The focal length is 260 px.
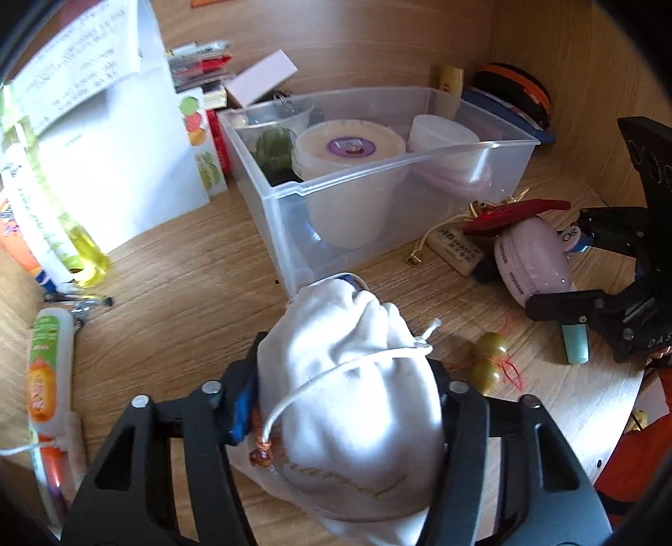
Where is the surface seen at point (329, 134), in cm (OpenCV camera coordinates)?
(-0.4, -8.7, 14.6)

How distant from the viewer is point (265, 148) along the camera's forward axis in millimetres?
197

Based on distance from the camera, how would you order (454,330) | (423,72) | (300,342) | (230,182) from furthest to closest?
(423,72)
(230,182)
(454,330)
(300,342)

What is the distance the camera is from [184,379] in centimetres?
12.2

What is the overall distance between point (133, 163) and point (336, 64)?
0.290 metres

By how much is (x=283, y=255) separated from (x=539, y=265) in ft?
0.459

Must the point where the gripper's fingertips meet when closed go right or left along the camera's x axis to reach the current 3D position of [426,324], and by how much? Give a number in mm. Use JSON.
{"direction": "right", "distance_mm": 53}

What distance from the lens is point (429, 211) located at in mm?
165

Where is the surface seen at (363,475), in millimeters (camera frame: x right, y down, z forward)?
(8, 60, 59)

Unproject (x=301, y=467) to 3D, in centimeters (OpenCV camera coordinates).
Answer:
(-1.1, 6.1, 6.4)

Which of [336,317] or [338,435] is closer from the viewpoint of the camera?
[338,435]

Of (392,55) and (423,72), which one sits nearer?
(392,55)

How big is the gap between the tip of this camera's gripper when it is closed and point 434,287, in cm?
7.4

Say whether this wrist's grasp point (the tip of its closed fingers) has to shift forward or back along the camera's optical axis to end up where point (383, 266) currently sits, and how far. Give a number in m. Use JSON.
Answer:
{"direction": "forward", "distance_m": 0.040}

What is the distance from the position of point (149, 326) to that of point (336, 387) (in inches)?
5.70

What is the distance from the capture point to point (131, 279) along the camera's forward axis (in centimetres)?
16.6

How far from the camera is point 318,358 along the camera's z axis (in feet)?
0.276

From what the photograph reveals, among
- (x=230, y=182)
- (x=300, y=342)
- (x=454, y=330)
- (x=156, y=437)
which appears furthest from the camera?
(x=230, y=182)

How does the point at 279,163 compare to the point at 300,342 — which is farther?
the point at 279,163

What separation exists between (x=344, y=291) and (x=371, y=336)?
0.021 metres

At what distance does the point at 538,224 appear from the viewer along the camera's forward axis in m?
0.118

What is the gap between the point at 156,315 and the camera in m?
0.147

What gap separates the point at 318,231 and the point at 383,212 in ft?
0.131

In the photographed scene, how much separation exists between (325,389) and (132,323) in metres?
0.159

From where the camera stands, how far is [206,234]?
19.5cm

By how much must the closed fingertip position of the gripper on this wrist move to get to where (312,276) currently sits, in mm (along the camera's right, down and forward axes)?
(-14, -33, 21)

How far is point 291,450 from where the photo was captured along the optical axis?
6.6 centimetres
